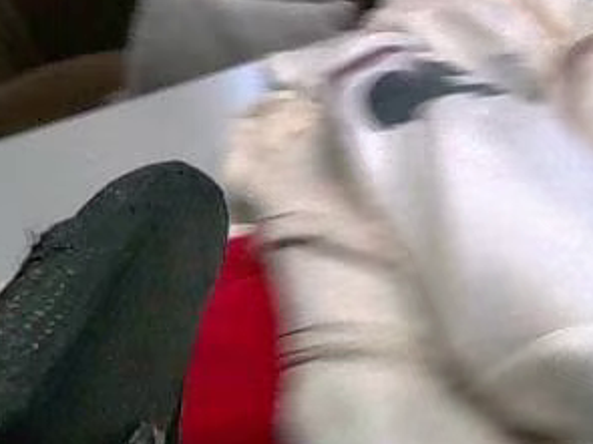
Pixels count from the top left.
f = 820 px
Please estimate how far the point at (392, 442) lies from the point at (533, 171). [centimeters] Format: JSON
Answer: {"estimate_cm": 8.6}
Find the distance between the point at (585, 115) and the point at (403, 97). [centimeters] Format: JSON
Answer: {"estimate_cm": 6.7}
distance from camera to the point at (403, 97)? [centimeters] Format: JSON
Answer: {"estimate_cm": 26.6}
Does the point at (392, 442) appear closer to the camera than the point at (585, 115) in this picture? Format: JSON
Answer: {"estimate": true}
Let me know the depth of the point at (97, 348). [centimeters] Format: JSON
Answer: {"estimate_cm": 7.1}
